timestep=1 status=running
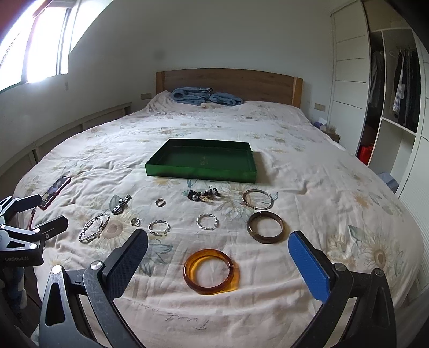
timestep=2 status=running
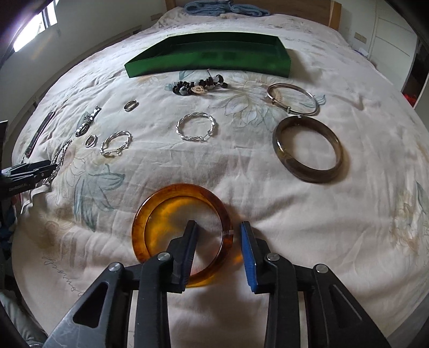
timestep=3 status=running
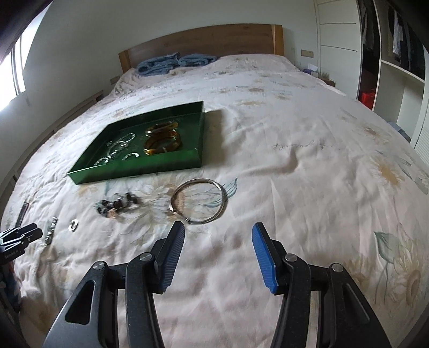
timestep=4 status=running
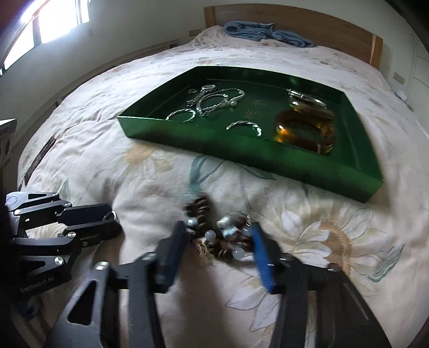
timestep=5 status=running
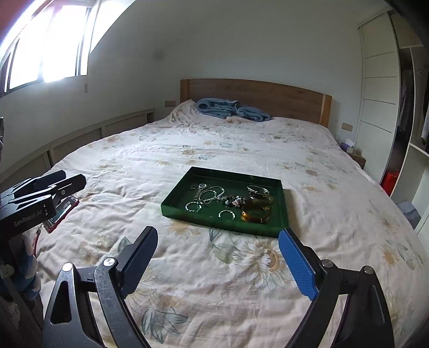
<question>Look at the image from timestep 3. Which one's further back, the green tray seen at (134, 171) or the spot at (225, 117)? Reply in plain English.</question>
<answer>The spot at (225, 117) is the more distant one.</answer>
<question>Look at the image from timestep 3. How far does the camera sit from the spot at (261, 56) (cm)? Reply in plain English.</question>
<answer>It's roughly 115.1 cm from the lens.</answer>
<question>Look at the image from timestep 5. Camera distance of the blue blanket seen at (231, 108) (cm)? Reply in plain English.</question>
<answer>Its depth is about 152.5 cm.</answer>
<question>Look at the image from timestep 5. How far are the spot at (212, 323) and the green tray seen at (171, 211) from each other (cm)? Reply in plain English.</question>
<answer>approx 25.9 cm</answer>
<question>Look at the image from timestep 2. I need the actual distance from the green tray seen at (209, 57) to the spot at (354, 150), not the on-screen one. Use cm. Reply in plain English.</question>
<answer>Best guess: 24.0 cm.</answer>
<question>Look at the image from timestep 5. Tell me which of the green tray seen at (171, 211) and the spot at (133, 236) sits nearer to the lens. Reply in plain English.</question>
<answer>the spot at (133, 236)</answer>
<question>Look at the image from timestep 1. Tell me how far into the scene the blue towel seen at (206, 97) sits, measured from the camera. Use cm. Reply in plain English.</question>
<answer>Around 155.9 cm.</answer>
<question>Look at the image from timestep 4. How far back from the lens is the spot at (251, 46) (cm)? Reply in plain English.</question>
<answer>About 84.7 cm.</answer>
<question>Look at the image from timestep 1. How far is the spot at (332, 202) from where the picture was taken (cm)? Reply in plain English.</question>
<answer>It's 35.2 cm away.</answer>
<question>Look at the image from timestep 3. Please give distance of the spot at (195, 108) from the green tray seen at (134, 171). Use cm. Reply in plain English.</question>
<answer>The distance is about 23.4 cm.</answer>
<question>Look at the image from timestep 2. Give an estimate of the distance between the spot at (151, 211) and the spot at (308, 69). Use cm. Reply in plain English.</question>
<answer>Around 33.6 cm, point to point.</answer>
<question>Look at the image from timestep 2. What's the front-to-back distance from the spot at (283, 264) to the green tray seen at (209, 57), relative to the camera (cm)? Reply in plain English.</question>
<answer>It's 13.8 cm deeper.</answer>
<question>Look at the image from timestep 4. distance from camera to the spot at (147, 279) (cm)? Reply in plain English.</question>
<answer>Somewhere near 6.1 cm.</answer>
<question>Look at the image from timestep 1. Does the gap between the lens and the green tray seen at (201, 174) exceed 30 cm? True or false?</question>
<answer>True.</answer>
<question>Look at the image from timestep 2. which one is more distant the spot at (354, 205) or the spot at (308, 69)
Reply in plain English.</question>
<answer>The spot at (308, 69).</answer>
